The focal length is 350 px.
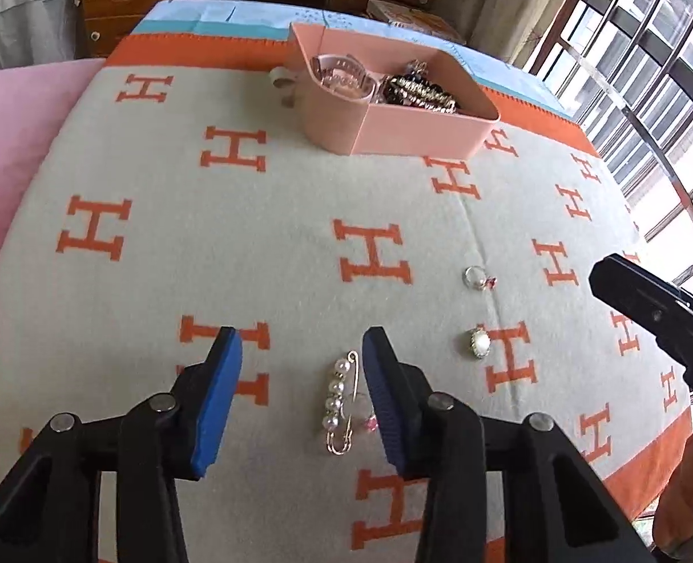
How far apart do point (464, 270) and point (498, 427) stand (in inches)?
6.55

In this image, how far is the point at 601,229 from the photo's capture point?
32.0cm

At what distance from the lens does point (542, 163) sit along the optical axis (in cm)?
33.7

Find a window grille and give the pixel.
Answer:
(684,70)

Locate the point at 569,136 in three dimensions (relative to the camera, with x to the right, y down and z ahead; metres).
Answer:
(0.338, -0.197, 0.408)

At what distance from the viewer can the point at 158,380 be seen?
0.149 meters

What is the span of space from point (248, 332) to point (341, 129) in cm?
15.1

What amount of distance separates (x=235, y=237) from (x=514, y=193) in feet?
0.810

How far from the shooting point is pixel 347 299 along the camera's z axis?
0.649 ft

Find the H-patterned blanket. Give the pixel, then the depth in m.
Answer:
(210,235), 0.190 m

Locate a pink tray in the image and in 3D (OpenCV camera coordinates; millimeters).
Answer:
(427, 141), at (67, -109, 259)

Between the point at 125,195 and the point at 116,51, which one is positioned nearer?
the point at 125,195

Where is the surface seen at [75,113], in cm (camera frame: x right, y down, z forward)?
(-22.2, -13.4, 20.0)

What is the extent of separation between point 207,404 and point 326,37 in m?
0.321

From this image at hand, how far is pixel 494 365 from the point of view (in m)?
0.205

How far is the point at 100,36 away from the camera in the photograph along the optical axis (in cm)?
75.1

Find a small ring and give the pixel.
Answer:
[478,278]

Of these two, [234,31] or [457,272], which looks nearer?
[457,272]

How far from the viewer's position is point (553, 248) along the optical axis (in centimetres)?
27.3

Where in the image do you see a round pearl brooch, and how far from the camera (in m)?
(478, 342), 0.202 m

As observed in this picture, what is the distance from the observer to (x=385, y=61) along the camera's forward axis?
1.009 ft

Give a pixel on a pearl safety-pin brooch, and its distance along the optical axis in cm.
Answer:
(341,404), 17.0 cm
